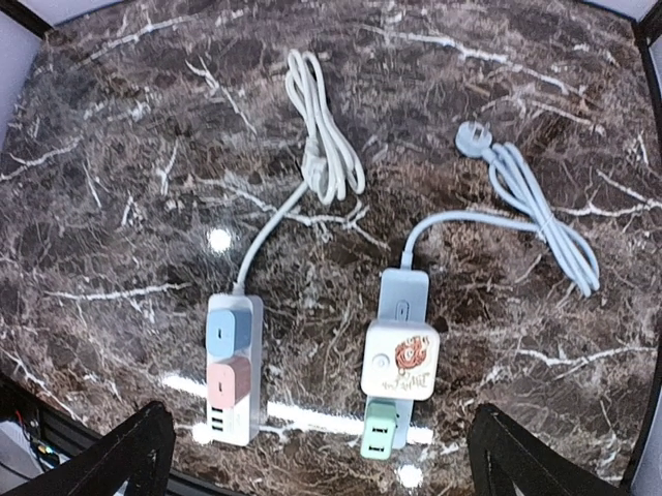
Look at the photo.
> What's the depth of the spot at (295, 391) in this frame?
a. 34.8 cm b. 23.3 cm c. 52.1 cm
a. 34.8 cm
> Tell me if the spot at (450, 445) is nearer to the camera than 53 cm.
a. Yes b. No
a. Yes
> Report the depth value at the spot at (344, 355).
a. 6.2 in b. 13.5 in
b. 13.5 in
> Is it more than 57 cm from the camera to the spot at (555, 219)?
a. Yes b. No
b. No
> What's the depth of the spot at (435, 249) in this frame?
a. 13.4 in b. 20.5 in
a. 13.4 in
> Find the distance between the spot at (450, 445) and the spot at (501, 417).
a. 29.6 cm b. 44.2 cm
a. 29.6 cm
